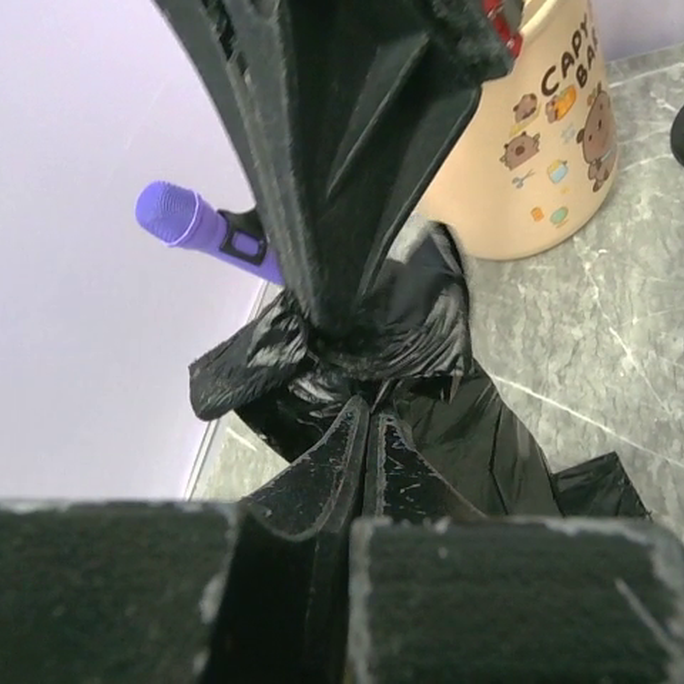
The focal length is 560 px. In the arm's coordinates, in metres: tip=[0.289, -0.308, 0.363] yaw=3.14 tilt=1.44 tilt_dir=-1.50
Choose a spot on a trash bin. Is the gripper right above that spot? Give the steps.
Trash bin: at (530, 170)
Where the gripper would land: (627, 584)
Error right in the image ~ 0.006 m, after correcting for the viewing angle (in raw pixels, the point is left of the landing spot)
Error up in the image ~ 0.298 m
Image right, in the arm's axes = (cos(yaw), sin(yaw)) = (cos(3.14), sin(3.14)) = (-1.000, 0.002)
Image up, in the arm's axes = (-sin(yaw), cos(yaw)) = (-0.002, -1.000)
Move = error right * image right + error up * image up = 0.006 * (-1.000, 0.002) + 0.298 * (-0.002, -1.000) = (-0.007, -0.298) m
Goal = tip + move = (0.289, -0.308) + (-0.007, -0.298) = (0.282, -0.606) m
Distance to move = sqrt((-0.007)**2 + (-0.298)**2) = 0.298 m
Lined up (within 0.02 m)? 0.298 >= 0.02, so no
